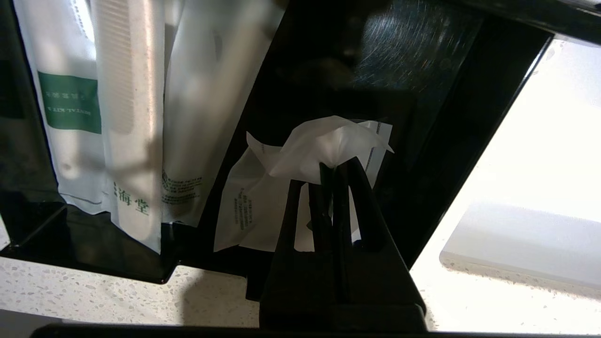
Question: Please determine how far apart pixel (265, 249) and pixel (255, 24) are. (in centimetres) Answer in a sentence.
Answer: The distance is about 11.3 cm.

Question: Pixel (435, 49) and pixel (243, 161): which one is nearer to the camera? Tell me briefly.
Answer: pixel (435, 49)

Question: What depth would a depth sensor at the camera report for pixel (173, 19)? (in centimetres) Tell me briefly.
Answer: 11.7 cm.

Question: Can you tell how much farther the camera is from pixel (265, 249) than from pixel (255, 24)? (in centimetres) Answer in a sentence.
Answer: Depth difference is 4.8 cm.

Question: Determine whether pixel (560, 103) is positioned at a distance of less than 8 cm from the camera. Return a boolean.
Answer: false

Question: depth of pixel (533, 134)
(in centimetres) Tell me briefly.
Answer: Depth: 17.1 cm.

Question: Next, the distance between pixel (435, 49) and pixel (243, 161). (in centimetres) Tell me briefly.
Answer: About 10.4 cm.

